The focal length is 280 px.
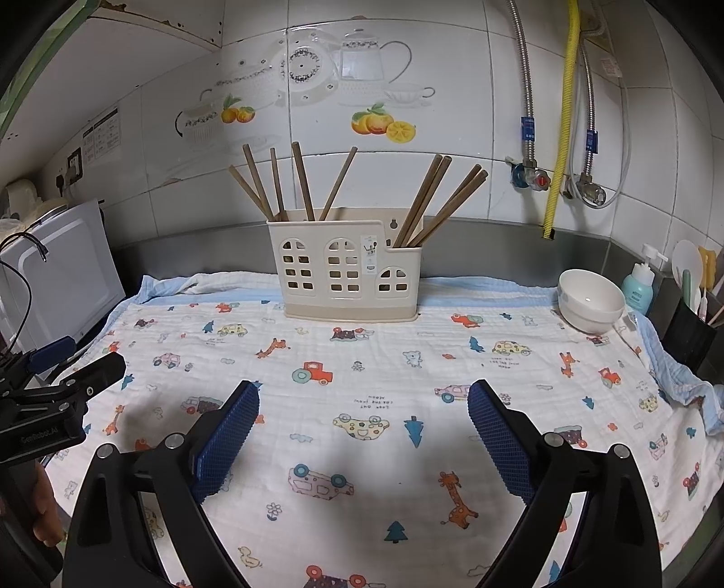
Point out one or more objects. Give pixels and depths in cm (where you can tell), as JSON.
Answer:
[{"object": "patterned cloth", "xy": [384, 384], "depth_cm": 28.3}, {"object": "white appliance", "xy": [59, 267]}, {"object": "cream plastic utensil holder", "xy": [345, 272], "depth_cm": 34.4}, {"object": "soap bottle", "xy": [637, 285]}, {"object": "white bowl", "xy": [590, 301]}, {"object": "dark holder", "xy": [689, 325]}]

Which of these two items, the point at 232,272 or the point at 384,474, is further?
the point at 232,272

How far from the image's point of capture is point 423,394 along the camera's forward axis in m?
0.267

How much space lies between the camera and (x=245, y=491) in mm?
180

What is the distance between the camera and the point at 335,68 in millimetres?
312

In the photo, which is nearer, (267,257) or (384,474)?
(384,474)

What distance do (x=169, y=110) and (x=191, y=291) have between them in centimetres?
37.1

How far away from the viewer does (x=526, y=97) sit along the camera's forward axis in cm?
30.3

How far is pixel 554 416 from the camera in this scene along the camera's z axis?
22.0 centimetres

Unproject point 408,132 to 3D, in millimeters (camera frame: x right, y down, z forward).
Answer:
(74, -273, 368)

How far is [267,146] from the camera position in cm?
38.5

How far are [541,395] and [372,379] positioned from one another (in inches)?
7.54

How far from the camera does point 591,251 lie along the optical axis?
0.413m

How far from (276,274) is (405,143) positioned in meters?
0.309

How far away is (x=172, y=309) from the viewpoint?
1.387 ft

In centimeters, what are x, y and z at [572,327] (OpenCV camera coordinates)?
(32.8, 3.0, 34.1)

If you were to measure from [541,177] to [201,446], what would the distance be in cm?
46.6
